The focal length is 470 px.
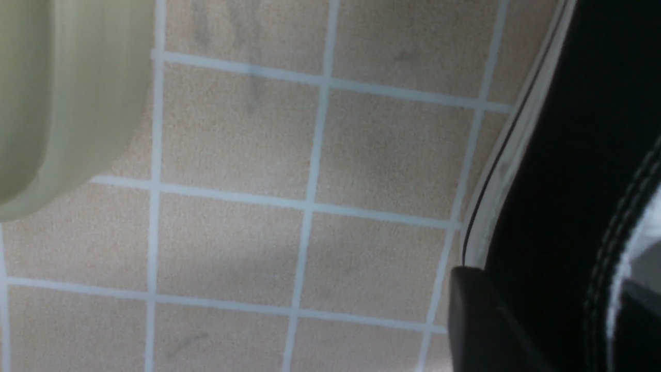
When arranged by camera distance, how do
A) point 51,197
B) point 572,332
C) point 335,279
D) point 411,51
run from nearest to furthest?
point 572,332, point 51,197, point 411,51, point 335,279

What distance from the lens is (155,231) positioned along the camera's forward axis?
154 millimetres

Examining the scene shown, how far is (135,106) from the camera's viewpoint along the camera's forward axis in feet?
0.45

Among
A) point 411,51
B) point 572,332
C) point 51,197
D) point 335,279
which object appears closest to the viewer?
point 572,332

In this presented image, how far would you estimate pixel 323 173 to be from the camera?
0.495 ft

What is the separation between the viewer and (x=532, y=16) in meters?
0.14

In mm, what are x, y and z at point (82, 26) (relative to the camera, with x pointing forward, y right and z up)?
(105, -55, 37)

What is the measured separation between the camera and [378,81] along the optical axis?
0.14 meters

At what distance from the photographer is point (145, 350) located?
0.548 ft

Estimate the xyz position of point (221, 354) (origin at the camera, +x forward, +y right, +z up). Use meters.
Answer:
(0.169, -0.039, -0.059)

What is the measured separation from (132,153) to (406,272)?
98 millimetres

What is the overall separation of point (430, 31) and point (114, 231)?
0.12 meters

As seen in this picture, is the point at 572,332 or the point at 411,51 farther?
the point at 411,51

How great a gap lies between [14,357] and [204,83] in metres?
0.12

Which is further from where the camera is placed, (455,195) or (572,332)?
(455,195)

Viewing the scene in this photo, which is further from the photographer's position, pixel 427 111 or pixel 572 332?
pixel 427 111

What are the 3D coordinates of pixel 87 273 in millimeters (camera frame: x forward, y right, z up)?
(157, -81, -28)

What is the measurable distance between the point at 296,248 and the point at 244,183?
0.093 ft

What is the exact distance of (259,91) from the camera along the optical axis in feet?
0.47

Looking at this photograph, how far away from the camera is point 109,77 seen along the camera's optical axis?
0.12m

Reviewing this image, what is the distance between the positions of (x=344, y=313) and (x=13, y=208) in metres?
0.10

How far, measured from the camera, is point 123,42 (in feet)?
0.40
